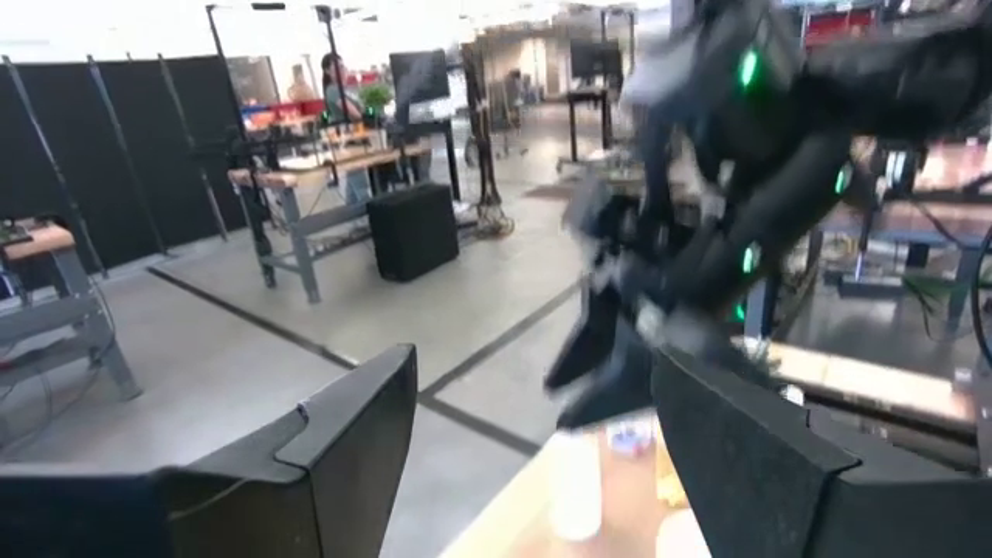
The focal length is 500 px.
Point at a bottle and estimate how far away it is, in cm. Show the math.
Pixel: (577, 481)
Opposite edges: (551, 486), (600, 486)
Size in the image = 600 - 551 = 49 px
True size: about 3.3 cm
Distance = focal length * true size / size in the image = 500 * 3.3 / 49 = 33.7 cm
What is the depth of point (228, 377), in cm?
249.1
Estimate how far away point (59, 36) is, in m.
3.183
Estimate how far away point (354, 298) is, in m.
3.307
